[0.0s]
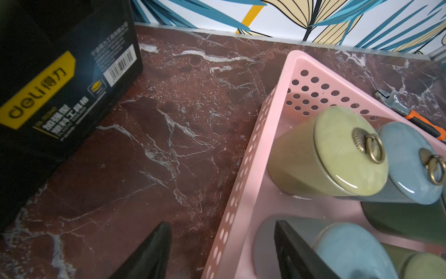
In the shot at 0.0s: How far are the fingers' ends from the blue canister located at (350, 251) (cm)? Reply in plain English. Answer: About 9 cm.
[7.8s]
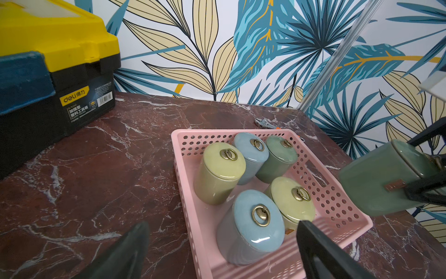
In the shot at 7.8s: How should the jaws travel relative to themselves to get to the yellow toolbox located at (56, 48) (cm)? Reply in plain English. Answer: 23 cm to the left, 10 cm up and 18 cm forward, gripper frame.
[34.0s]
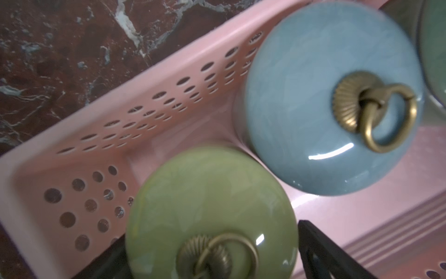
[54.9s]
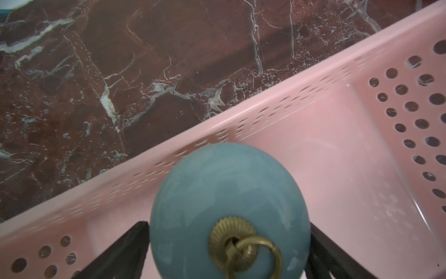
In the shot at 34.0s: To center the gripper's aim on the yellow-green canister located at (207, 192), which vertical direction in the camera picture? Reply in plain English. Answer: That's a move up.
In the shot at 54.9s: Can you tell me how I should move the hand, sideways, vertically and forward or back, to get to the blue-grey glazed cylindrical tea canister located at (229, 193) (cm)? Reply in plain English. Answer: Shift 0 cm to the right, 4 cm up and 1 cm back.
